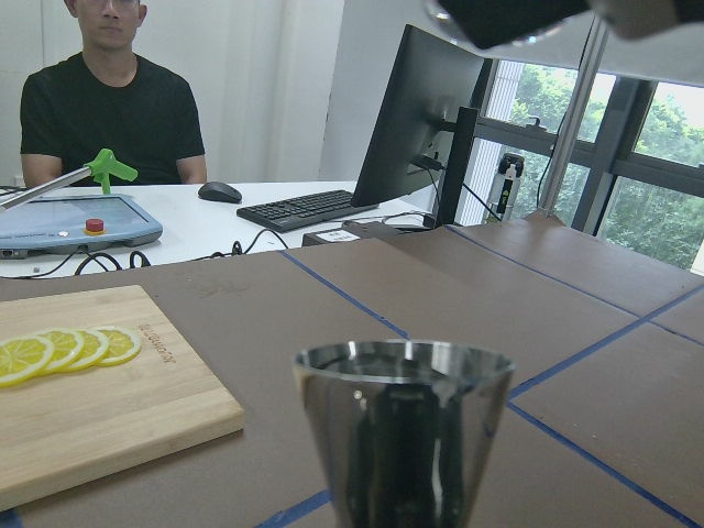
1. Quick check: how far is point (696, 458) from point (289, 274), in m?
0.491 m
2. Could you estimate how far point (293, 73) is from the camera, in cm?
240.5 cm
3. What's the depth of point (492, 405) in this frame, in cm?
10.0 cm
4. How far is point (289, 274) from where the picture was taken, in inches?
27.3 in
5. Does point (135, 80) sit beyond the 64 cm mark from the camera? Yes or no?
yes
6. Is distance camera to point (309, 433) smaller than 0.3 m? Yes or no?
no
